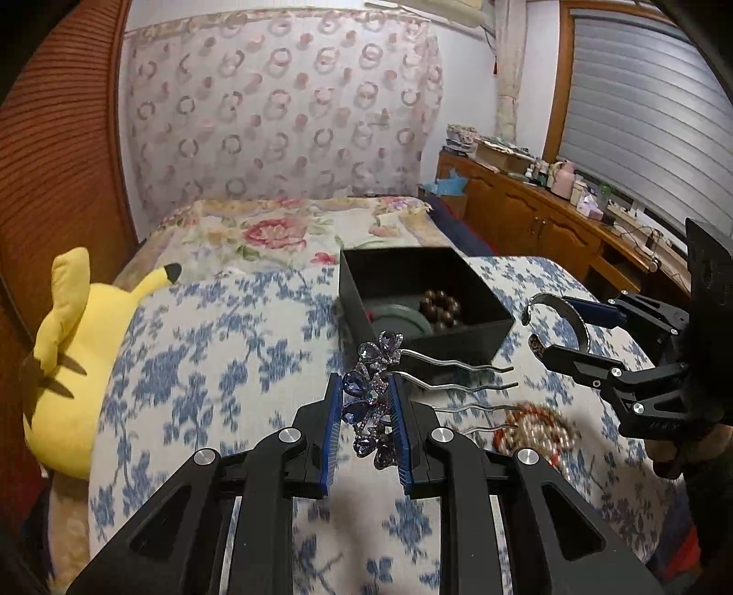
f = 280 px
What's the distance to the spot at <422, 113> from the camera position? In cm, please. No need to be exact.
172 cm
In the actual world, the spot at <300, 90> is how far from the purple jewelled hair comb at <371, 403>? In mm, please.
2065 mm
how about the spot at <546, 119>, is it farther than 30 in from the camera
Yep
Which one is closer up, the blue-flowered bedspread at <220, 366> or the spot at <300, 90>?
The blue-flowered bedspread at <220, 366>
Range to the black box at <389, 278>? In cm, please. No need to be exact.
30 cm
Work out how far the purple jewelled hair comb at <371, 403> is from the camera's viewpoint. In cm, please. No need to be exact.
12 cm
